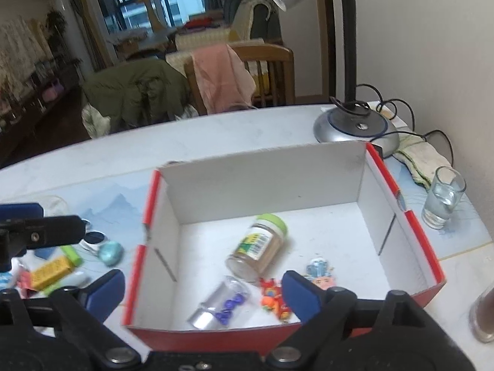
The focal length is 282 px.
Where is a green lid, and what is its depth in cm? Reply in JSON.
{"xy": [274, 222], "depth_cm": 33.5}
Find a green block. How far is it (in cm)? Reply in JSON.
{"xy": [73, 255], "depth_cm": 41.0}
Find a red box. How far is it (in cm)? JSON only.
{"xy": [416, 230], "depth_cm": 21.4}
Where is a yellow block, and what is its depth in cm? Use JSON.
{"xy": [51, 272], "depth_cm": 37.4}
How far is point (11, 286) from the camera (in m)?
0.40
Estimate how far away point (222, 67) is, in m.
1.05
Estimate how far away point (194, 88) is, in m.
1.11
